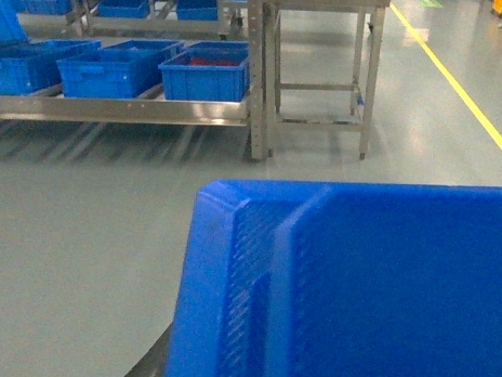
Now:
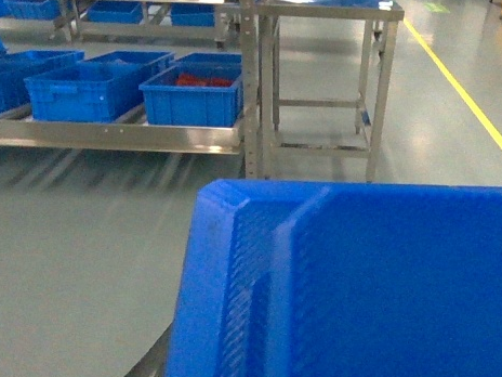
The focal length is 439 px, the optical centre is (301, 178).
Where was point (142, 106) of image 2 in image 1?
[159, 85]
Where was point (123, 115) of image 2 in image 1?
[143, 93]
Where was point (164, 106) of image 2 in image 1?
[180, 83]
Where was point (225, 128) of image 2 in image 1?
[234, 103]
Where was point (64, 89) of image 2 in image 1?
[91, 69]
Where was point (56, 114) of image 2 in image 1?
[84, 92]
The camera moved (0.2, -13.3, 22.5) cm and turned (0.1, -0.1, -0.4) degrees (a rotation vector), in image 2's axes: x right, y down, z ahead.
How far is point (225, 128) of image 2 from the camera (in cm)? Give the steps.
Same point in image 1: (234, 103)
Lens distortion: small
Without the rotation = (234, 103) rotated by (-0.1, 0.1, 0.4) degrees = (235, 103)
Parallax in y = 103 − 128 = -25 px
Pixels from centre = 103 − 178 = -75 px
Depth = (focal length × move down − pixels from centre × move ahead) ÷ parallax = (439 × (-13.3) − (-75) × 22.5) ÷ (-25) = (-5838.7 − (-1687.5)) ÷ (-25) = -4151.2 ÷ (-25) = 166.0 cm
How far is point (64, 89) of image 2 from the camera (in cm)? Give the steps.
Same point in image 1: (91, 69)
Lens distortion: small
Without the rotation = (91, 69) rotated by (-0.1, 0.1, 0.4) degrees = (93, 68)
Parallax in x = 93 − 64 = 29 px
Pixels from centre = 93 − 301 = -208 px
Depth = (focal length × move right − pixels from centre × move ahead) ÷ parallax = (439 × 0.2 − (-208) × 22.5) ÷ 29 = (87.8 − (-4680)) ÷ 29 = 4767.8 ÷ 29 = 164.4 cm
